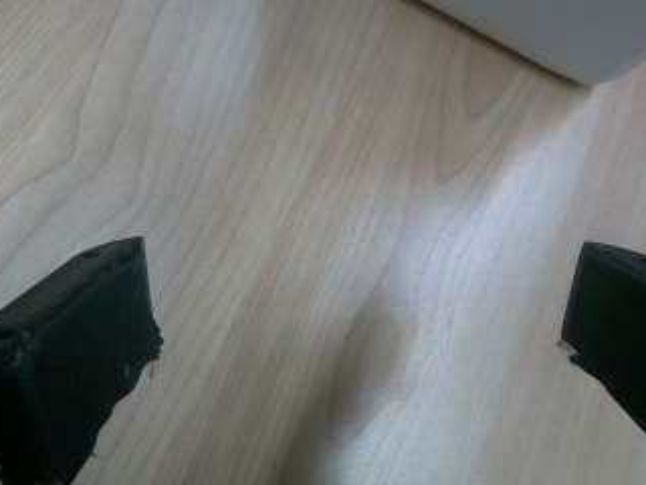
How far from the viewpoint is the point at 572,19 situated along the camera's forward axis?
14.4 cm

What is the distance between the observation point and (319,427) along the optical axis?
0.449 feet

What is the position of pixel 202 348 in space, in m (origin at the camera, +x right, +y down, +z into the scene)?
(-0.038, 0.033, 0.137)

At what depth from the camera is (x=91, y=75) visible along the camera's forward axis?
0.148 m

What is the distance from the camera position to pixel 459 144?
0.529ft

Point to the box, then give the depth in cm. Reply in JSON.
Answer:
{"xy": [586, 35], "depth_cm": 14.7}

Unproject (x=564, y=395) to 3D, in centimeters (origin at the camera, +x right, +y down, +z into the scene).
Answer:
(8.2, 5.2, 14.9)

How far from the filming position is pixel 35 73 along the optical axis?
0.146m

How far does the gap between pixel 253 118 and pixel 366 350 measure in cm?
8.8

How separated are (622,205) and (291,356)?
135 millimetres

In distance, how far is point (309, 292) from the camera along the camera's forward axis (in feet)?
0.473

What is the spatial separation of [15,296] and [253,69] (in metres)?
0.107

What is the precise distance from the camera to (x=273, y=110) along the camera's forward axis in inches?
6.07

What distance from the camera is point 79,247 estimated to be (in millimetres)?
137

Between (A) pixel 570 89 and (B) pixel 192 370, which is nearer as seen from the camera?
(B) pixel 192 370

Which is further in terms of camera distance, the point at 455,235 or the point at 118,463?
the point at 455,235

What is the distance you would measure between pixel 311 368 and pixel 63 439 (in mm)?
85
